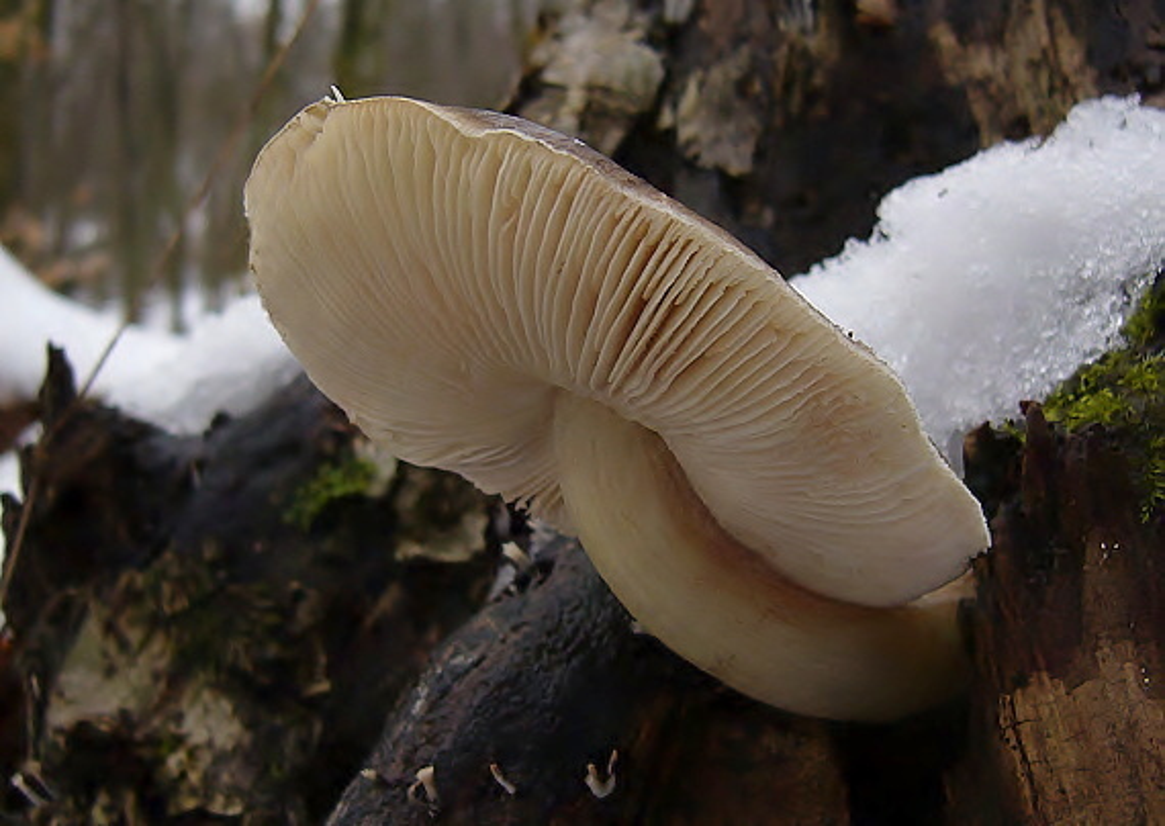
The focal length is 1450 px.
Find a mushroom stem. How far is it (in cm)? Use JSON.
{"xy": [738, 589], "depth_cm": 17.3}
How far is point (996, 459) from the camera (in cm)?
17.7
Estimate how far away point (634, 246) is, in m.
0.144
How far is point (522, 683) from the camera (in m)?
0.179
